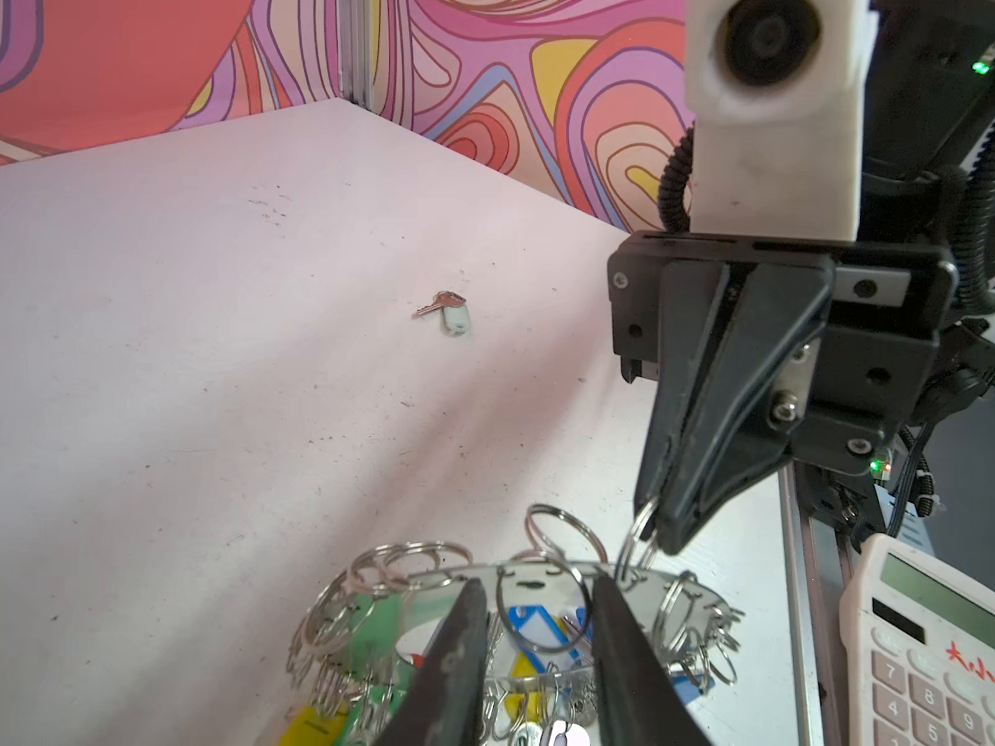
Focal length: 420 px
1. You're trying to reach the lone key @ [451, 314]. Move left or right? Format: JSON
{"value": "left"}
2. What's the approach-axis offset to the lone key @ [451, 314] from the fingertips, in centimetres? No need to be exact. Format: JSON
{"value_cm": 30}
